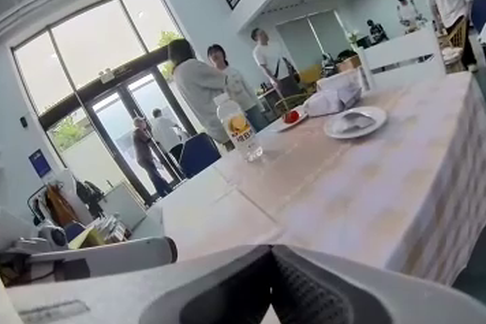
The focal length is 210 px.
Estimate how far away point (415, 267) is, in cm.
16.3
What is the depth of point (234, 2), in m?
4.075
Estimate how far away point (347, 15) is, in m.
5.208
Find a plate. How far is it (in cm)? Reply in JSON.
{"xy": [376, 116], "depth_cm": 38.4}
